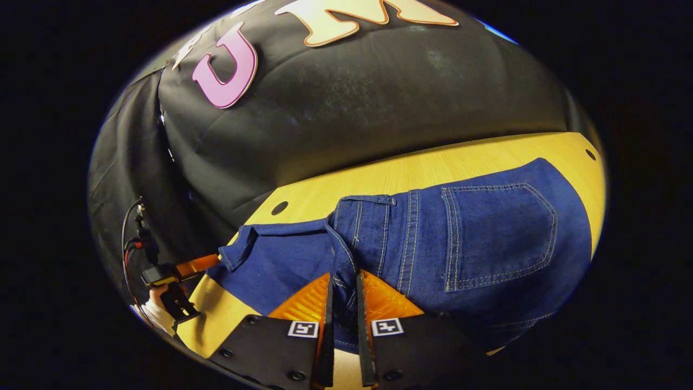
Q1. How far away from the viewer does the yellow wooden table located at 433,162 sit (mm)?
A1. Around 264 mm

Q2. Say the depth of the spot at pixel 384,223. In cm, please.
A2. Around 16.6 cm

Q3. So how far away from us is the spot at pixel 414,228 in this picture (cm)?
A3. Around 14.7 cm

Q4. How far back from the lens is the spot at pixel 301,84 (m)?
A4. Around 0.251 m

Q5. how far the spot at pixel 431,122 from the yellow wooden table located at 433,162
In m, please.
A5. Around 0.082 m

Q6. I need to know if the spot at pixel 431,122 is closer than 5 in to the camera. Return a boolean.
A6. False

